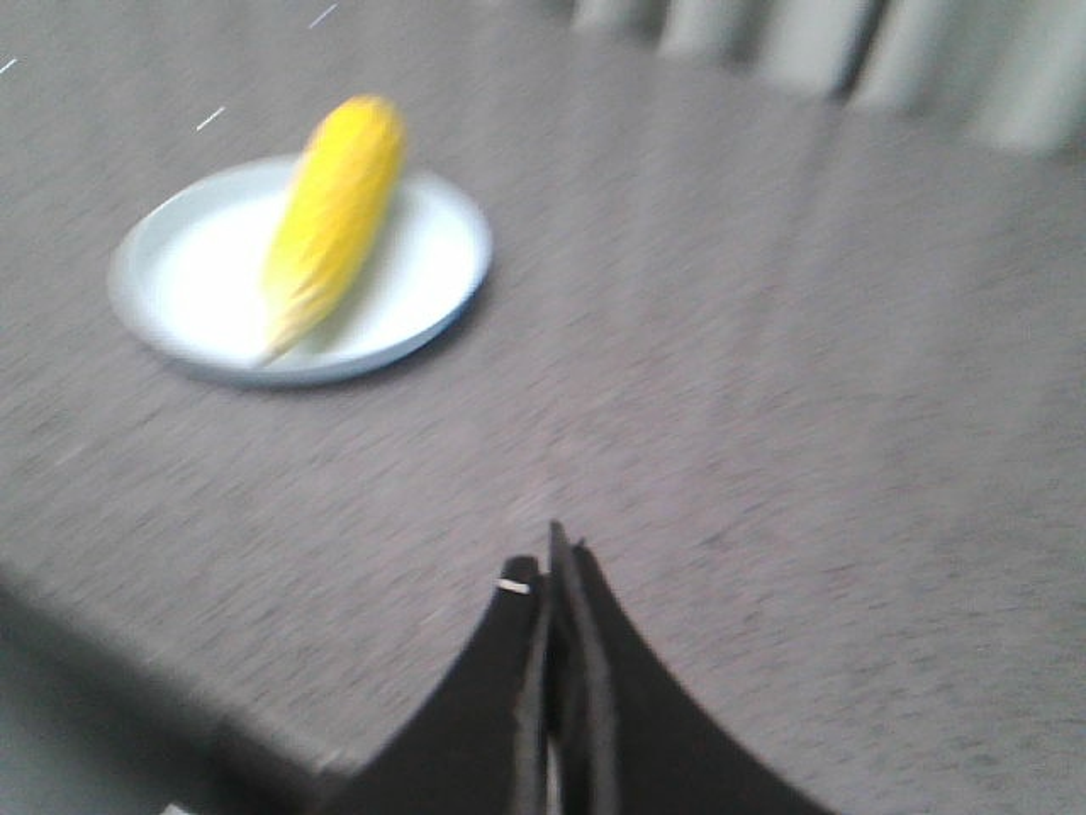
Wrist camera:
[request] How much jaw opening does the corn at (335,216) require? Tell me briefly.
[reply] 1.9 in wide.
